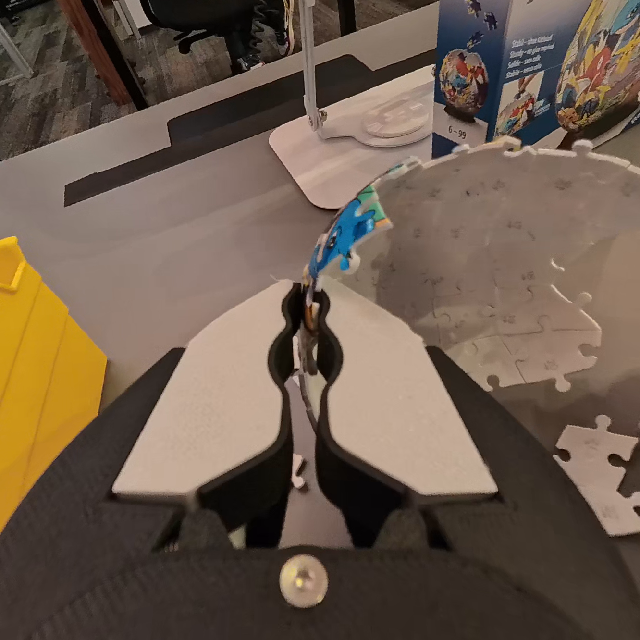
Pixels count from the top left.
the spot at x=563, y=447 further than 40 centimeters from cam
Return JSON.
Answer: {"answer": false}
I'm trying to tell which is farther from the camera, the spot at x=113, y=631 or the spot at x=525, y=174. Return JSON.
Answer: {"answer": "spot at x=525, y=174"}
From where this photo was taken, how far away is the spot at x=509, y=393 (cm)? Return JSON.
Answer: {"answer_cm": 20.9}
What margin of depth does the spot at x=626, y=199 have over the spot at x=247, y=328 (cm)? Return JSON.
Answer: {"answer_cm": 3.4}
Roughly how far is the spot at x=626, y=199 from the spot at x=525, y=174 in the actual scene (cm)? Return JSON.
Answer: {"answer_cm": 3.3}
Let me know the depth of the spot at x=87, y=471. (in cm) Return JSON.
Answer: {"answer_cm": 6.5}
